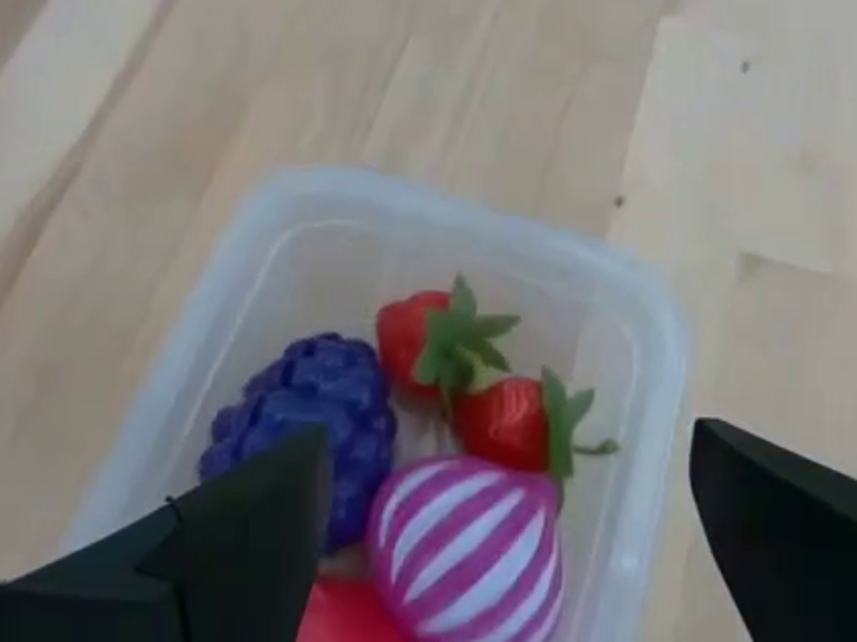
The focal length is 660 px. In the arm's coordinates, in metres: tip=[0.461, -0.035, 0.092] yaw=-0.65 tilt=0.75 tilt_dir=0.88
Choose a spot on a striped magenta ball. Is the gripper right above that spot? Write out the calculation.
Striped magenta ball: at (464, 543)
Where the gripper would land: (481, 493)
Error right in the image ~ -0.004 m
Error up in the image ~ -0.012 m
Image right, in the arm's axes = (cos(yaw), sin(yaw)) = (cos(-0.65), sin(-0.65)) = (0.796, -0.605)
Image up, in the arm's axes = (-sin(yaw), cos(yaw)) = (0.605, 0.796)
Move = error right * image right + error up * image up = -0.004 * (0.796, -0.605) + (-0.012) * (0.605, 0.796) = (-0.010, -0.007) m
Target = tip + move = (0.461, -0.035) + (-0.010, -0.007) = (0.451, -0.042) m
Length of the move = sqrt((-0.010)**2 + (-0.007)**2) = 0.012 m
Lined up (within 0.02 m)? 0.012 < 0.02, so yes
